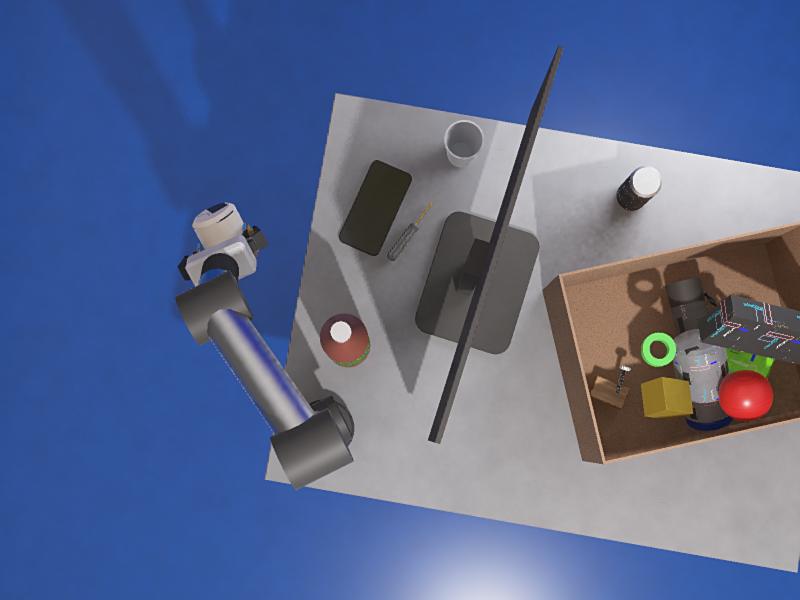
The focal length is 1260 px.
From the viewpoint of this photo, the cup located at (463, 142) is 2.2 meters away.
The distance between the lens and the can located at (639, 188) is 2.1 meters.
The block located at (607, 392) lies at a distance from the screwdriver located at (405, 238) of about 0.4 meters.
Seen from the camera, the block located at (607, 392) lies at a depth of 2.1 meters.
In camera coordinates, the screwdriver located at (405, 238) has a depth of 2.2 meters.
